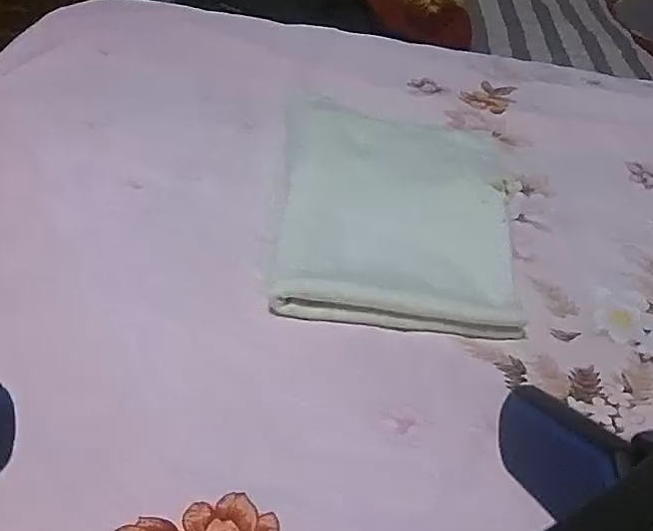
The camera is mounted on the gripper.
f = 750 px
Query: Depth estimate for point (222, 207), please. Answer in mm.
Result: 644
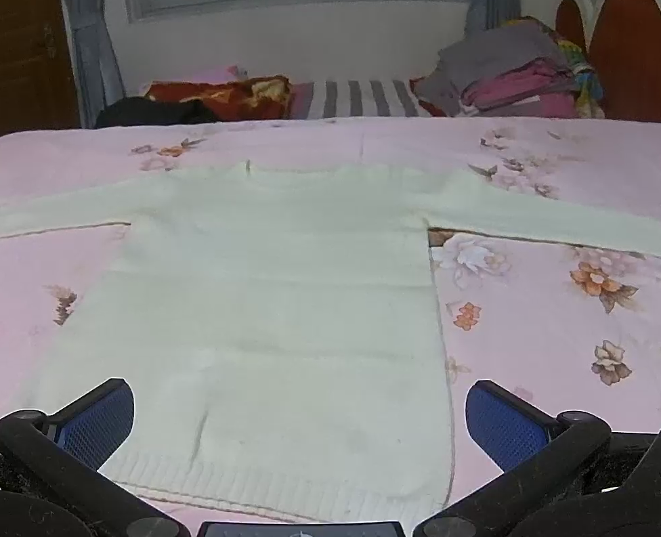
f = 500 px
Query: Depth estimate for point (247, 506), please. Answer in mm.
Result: 314
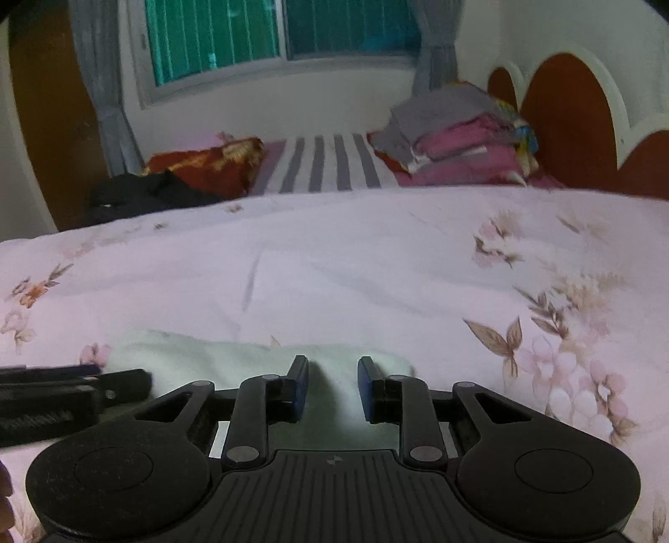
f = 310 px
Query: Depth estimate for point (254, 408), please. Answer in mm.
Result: 76
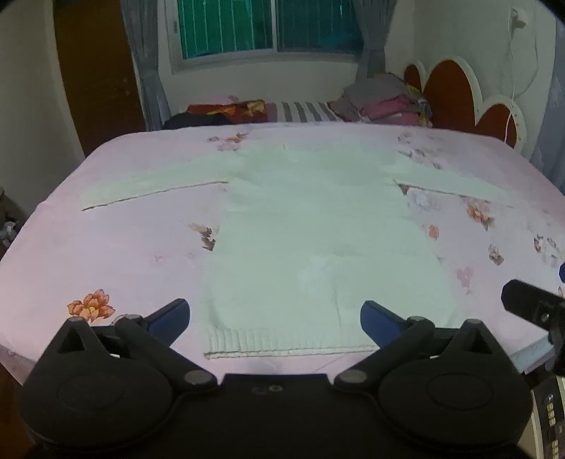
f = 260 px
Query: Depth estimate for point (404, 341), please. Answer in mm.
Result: 77
